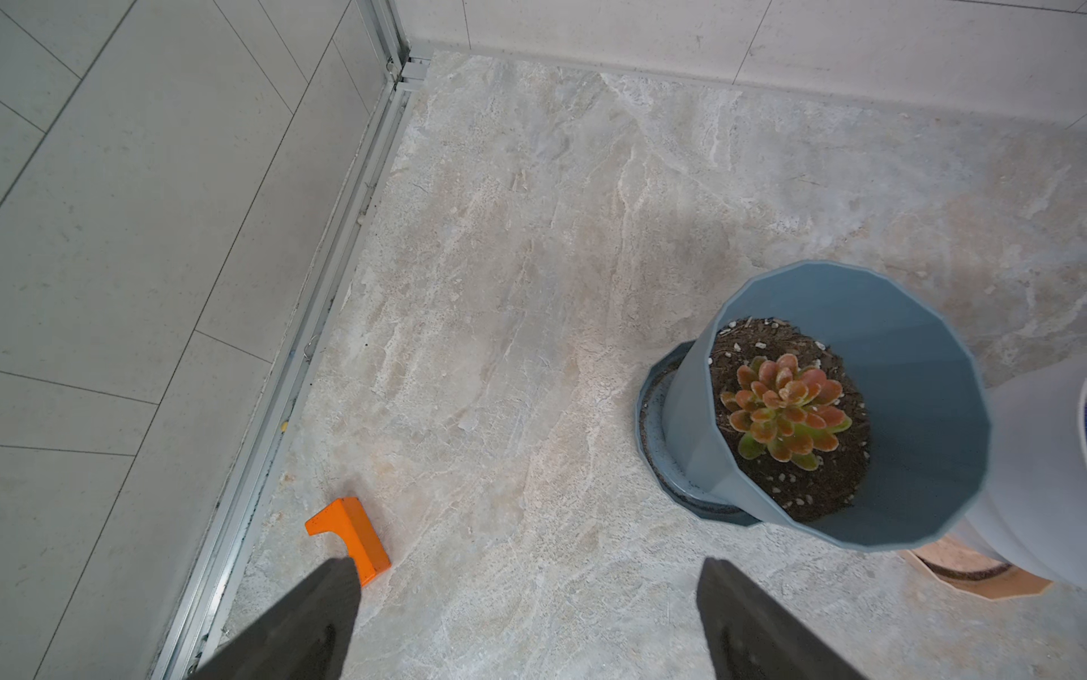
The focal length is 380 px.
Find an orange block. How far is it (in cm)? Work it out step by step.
Position in the image: (341, 518)
Endpoints: (326, 507), (377, 574)
Size in pixels = √((377 − 326)² + (574 − 507)²) = 84 px
Actual size ≈ 5.8 cm
Depth = focal length × actual size ÷ size in pixels = 380 × 5.8 ÷ 84 = 26.2 cm
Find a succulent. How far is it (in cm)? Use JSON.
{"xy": [787, 416], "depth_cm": 21.7}
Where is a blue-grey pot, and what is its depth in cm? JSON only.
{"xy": [911, 369], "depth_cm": 21.7}
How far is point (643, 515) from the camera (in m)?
0.295
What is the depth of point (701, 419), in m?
0.203
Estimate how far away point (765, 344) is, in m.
0.255
